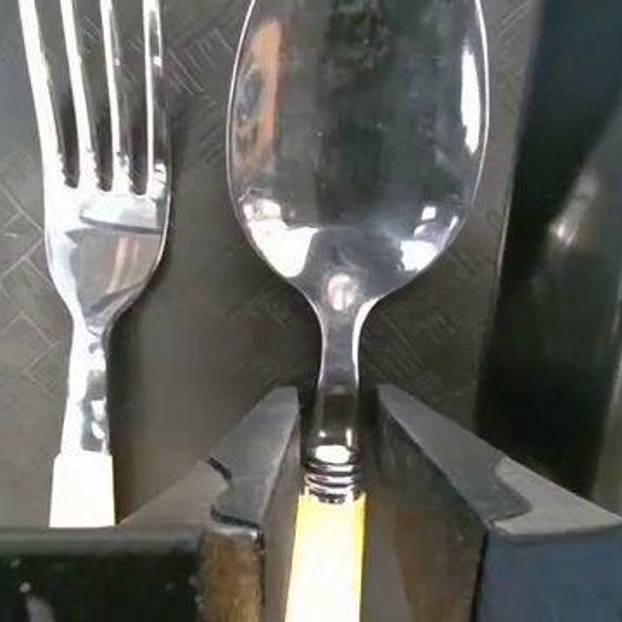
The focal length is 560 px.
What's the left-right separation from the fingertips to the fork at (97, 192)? The lateral move that lines the hand up with the fork at (97, 192) is 4.6 cm to the left.
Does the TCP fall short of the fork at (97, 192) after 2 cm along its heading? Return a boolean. false
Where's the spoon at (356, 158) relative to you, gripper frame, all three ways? In the end effector's own frame, reaching the spoon at (356, 158) takes a move of 0.0 cm to the right, 4.8 cm up and 0.6 cm back.
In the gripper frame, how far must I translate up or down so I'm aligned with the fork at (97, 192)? Measured in the wrist cam image, the fork at (97, 192)'s vertical distance from the end effector's aim line is 4.0 cm up.
